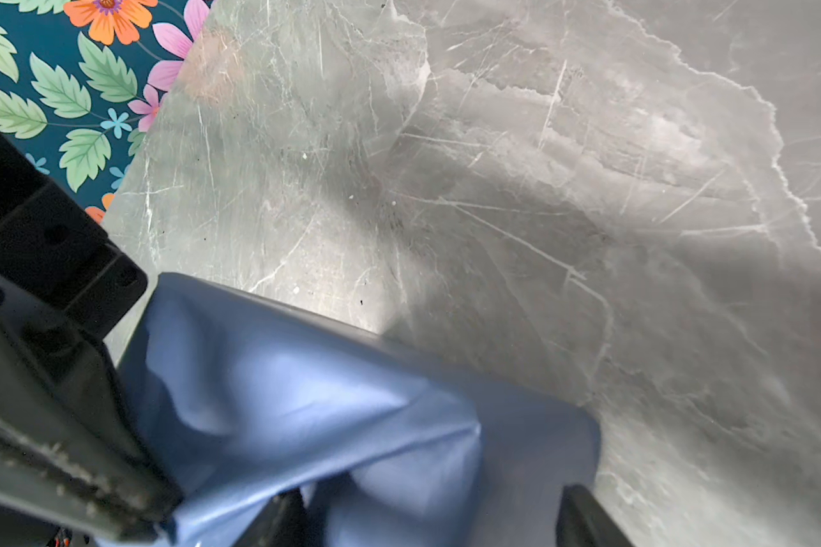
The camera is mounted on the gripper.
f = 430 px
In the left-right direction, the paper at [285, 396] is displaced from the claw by 33 mm to the left.
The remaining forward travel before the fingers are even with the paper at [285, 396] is 15 mm.
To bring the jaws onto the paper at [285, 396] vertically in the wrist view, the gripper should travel 16 mm up.
